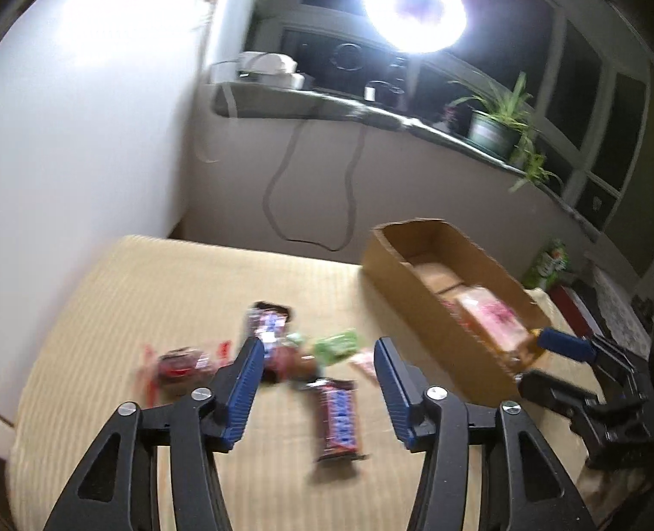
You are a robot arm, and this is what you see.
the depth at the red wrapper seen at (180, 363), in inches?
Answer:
6.2 in.
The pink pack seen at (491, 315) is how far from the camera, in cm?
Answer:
26.7 cm.
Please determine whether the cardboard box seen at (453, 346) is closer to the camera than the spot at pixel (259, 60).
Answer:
Yes.
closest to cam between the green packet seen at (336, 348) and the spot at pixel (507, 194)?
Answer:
The green packet seen at (336, 348).
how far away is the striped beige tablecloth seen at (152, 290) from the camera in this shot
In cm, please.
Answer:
23.6 cm.
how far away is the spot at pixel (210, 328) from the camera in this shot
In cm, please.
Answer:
22.5 cm.
